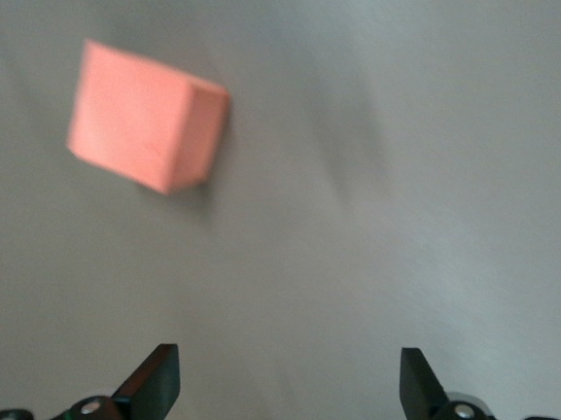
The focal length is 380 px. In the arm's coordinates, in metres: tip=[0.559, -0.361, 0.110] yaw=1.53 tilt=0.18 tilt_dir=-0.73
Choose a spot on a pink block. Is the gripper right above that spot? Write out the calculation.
Pink block: at (148, 122)
Where the gripper would land: (318, 273)
Offset right in the image ≈ -0.086 m
Offset up in the image ≈ 0.108 m
Image right, in the arm's axes = (cos(yaw), sin(yaw)) = (cos(1.53), sin(1.53)) = (0.041, 0.999)
Image up, in the arm's axes = (-sin(yaw), cos(yaw)) = (-0.999, 0.041)
Move = offset right × image right + offset up × image up = -0.086 × (0.041, 0.999) + 0.108 × (-0.999, 0.041) = (-0.111, -0.081) m
Goal = tip + move = (0.559, -0.361) + (-0.111, -0.081) = (0.448, -0.442) m
Length of the move = √((-0.111)² + (-0.081)²) = 0.137 m
Lined up (within 0.02 m)? 0.137 ≥ 0.02, so no
